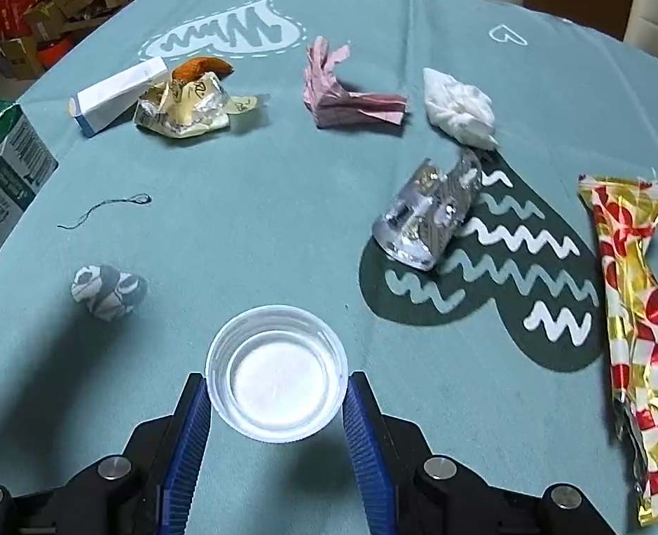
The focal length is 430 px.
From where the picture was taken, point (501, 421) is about 7.0 inches away.
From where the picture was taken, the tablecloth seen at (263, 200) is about 9.8 inches away.
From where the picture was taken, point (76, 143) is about 11.5 inches away.
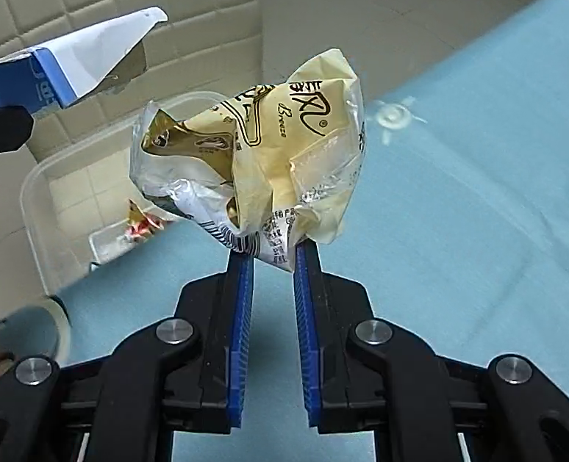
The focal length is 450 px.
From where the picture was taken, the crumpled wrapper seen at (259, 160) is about 4.3 inches away.
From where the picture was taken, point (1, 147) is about 5.7 inches away.
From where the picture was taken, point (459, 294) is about 9.3 inches away.
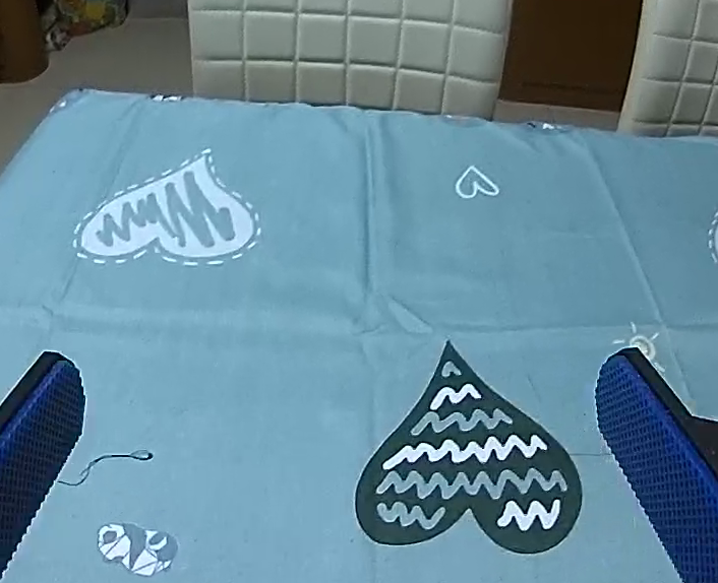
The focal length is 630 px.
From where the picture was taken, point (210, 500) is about 14.8 inches away.
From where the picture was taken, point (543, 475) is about 15.7 inches away.
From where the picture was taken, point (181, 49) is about 91.4 inches away.
